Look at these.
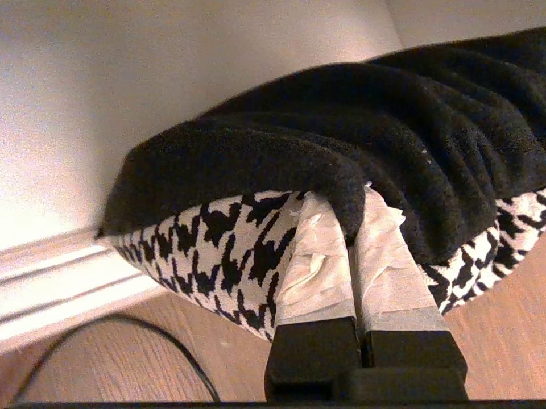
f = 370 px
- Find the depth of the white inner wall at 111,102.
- 20.4in
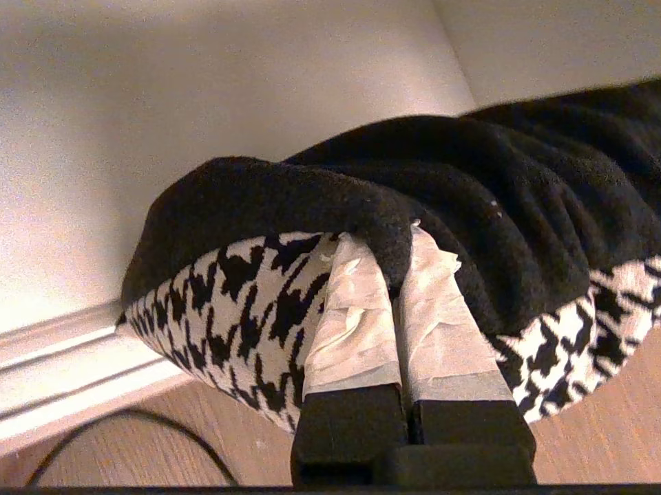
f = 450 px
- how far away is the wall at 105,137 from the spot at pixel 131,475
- 15.0in
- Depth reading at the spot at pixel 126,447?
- 19.5in
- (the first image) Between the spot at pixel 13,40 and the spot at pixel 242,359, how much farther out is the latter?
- 3.4in
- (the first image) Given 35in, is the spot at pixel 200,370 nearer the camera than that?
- Yes
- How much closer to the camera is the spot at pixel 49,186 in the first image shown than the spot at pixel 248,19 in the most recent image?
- 7.0in
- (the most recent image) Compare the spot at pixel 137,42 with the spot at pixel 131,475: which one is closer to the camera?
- The spot at pixel 131,475
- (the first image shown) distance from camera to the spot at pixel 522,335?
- 32.1in
